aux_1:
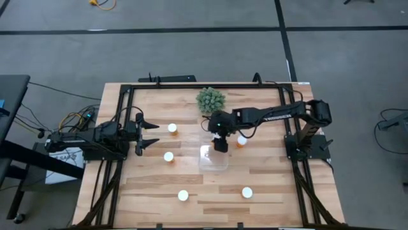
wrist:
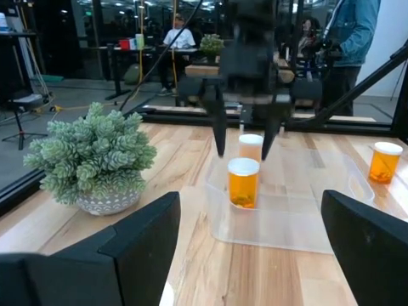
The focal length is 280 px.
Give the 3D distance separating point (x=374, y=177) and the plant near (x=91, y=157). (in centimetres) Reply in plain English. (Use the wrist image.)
It's about 48.1 cm.
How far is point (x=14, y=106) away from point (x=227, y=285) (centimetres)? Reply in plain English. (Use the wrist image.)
Best guess: 401.7 cm.
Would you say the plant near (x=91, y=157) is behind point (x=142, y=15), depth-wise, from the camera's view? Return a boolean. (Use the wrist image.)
False
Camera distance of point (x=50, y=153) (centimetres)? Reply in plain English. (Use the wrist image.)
Point (x=50, y=153) sits about 34.7 cm away.
